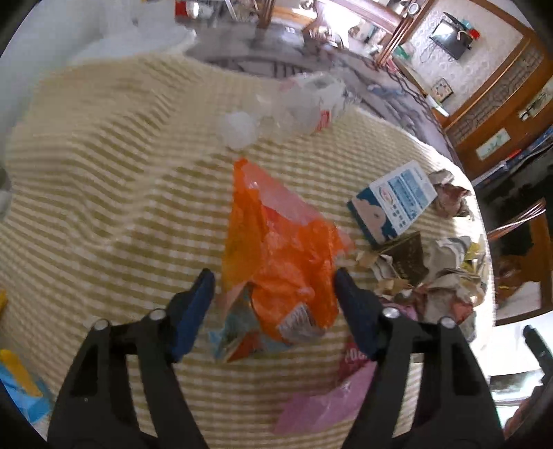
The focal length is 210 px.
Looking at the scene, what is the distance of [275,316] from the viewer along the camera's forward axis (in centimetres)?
9.0

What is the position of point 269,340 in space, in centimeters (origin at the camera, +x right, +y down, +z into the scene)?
(-0.3, 6.1, 9.3)

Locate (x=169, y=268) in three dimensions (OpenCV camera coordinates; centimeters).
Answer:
(-7.4, 3.6, 13.3)

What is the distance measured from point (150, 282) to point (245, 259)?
78 mm

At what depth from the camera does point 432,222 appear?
0.756ft

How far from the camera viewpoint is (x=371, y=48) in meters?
2.75

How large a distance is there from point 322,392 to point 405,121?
0.44 metres

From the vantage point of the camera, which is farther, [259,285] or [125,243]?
[125,243]

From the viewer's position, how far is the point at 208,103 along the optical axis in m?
0.20

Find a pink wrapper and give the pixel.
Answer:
[328,404]

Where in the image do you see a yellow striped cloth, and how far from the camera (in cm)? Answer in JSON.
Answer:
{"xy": [104, 193], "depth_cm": 12.1}

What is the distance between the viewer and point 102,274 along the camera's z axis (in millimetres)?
101

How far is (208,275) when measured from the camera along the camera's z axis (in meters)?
0.10

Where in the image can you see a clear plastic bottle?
(297,104)

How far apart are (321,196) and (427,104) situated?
22.69 inches

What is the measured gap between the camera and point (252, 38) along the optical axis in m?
0.31

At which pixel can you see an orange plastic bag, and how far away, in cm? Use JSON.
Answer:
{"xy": [276, 235], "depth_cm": 10.6}

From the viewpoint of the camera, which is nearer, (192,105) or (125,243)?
(125,243)

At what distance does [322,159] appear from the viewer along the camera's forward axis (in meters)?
0.21

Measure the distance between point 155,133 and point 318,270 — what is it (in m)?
0.18
